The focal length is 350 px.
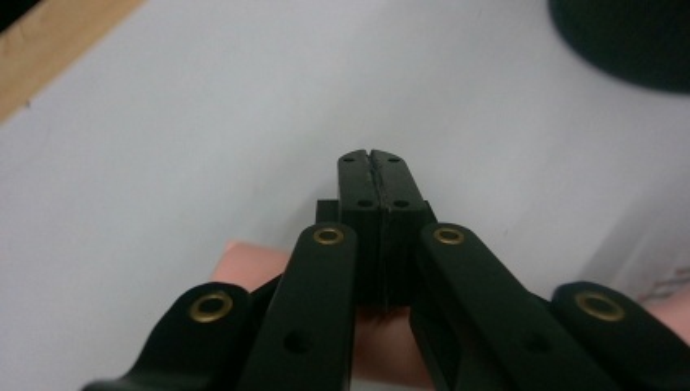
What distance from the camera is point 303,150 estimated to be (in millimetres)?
131

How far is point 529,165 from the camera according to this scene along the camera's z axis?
11.5 centimetres

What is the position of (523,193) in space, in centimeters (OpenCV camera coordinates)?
(5.7, -0.1, 11.2)

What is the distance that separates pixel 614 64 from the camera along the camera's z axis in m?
0.120

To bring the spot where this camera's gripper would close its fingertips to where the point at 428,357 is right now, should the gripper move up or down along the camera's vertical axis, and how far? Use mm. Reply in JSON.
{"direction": "down", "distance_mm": 32}

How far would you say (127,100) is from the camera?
15.6cm

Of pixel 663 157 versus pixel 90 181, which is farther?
pixel 90 181

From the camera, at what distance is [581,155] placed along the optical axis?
11.3 cm

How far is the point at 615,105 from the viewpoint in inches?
4.58

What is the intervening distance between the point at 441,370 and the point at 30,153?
0.188m

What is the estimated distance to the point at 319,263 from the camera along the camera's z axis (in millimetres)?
68

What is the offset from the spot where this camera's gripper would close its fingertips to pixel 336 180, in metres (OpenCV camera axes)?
(-0.013, -0.007, 0.013)

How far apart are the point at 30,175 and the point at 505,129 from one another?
0.193 meters

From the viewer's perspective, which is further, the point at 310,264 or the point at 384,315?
the point at 384,315

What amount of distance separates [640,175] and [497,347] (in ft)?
0.311

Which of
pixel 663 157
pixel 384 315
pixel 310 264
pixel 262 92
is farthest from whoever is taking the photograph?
pixel 262 92

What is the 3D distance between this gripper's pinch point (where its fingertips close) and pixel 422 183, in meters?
0.019

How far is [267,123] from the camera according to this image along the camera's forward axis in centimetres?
13.8

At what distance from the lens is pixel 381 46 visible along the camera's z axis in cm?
14.1

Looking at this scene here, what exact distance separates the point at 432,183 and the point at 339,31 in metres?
0.077

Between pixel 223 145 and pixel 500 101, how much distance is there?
10.4cm

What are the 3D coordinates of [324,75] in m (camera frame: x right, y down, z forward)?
(-0.008, -0.048, 0.141)

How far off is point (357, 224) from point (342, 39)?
9.5 centimetres

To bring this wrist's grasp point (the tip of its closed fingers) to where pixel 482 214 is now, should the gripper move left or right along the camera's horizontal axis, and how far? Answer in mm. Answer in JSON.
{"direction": "right", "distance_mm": 34}

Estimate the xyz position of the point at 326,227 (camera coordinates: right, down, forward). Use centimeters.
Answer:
(-0.4, 0.7, 7.9)

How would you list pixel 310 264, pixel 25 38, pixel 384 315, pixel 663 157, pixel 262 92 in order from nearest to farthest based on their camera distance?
pixel 310 264
pixel 384 315
pixel 663 157
pixel 262 92
pixel 25 38
